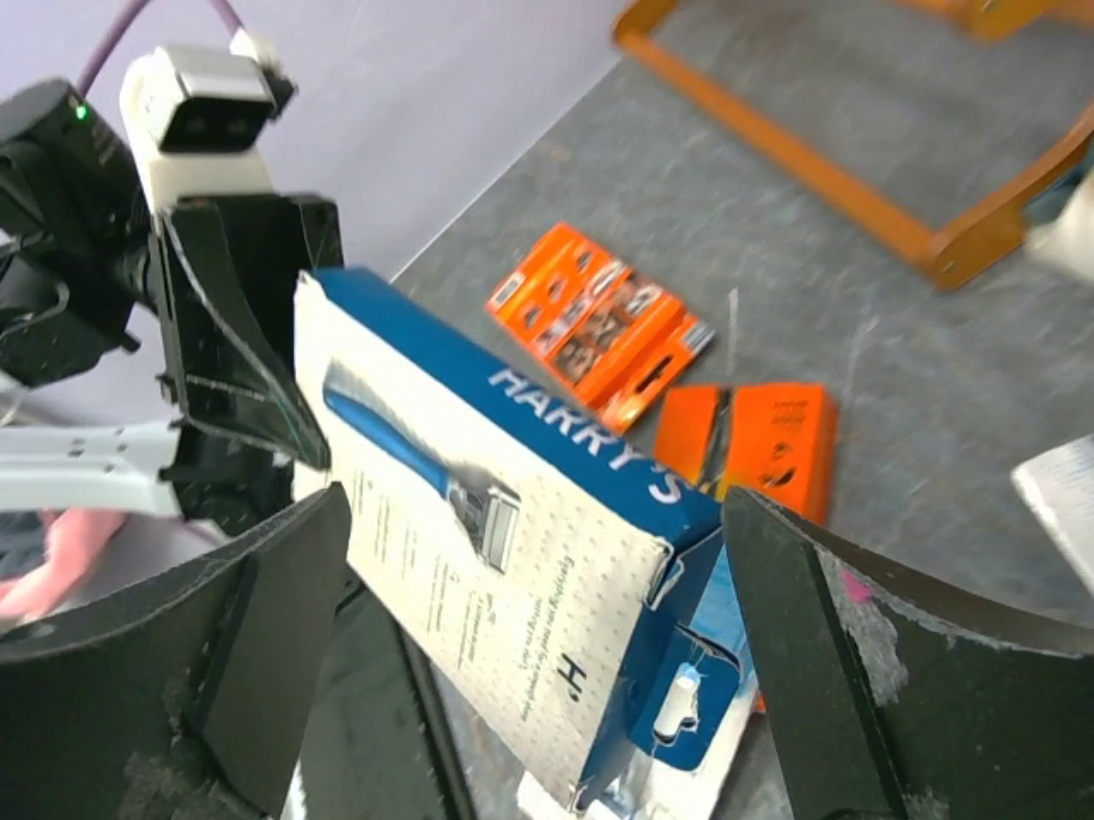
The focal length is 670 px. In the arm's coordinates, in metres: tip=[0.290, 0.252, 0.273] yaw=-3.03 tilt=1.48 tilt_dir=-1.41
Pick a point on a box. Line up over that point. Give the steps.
Box: pixel (559, 631)
Spot straight below the gripper: (601, 552)
Error right in the picture ≈ -0.026 m
Error up in the picture ≈ -0.011 m
Picture right, in the arm's axes = (cos(yaw), sin(yaw)) = (cos(-3.03), sin(-3.03)) = (-0.994, -0.111)
Picture up, in the arm's axes = (-sin(yaw), cos(yaw)) = (0.111, -0.994)
Move = error right * picture right + error up * picture up = -0.026 * (-0.994, -0.111) + (-0.011) * (0.111, -0.994) = (0.025, 0.014) m
Target = tip + move = (0.290, 0.252) + (0.025, 0.014) = (0.315, 0.266) m
Distance to move = sqrt(0.025^2 + 0.014^2) = 0.029 m
Lined up before moving (within 0.02 m)? 0.029 >= 0.02, so no
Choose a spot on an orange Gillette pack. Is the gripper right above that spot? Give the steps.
Orange Gillette pack: pixel (602, 325)
Spot straight below the gripper: (601, 552)
Error right in the picture ≈ -0.083 m
Error up in the picture ≈ 0.267 m
Picture right, in the arm's axes = (cos(yaw), sin(yaw)) = (cos(-3.03), sin(-3.03)) = (-0.994, -0.111)
Picture up, in the arm's axes = (-sin(yaw), cos(yaw)) = (0.111, -0.994)
Move = error right * picture right + error up * picture up = -0.083 * (-0.994, -0.111) + 0.267 * (0.111, -0.994) = (0.112, -0.256) m
Target = tip + move = (0.290, 0.252) + (0.112, -0.256) = (0.402, -0.004) m
Distance to move = sqrt(0.112^2 + (-0.256)^2) = 0.279 m
Lined up (within 0.02 m)? 0.279 >= 0.02, so no
